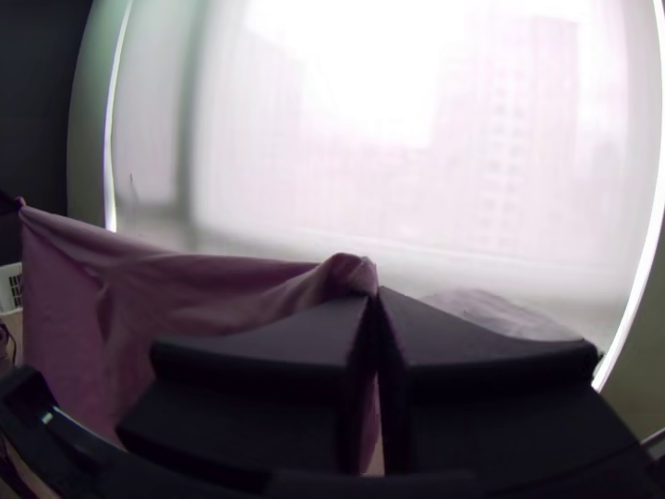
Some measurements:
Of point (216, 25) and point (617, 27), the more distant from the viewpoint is point (216, 25).
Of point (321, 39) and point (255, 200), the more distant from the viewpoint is point (255, 200).
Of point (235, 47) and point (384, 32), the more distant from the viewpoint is point (235, 47).
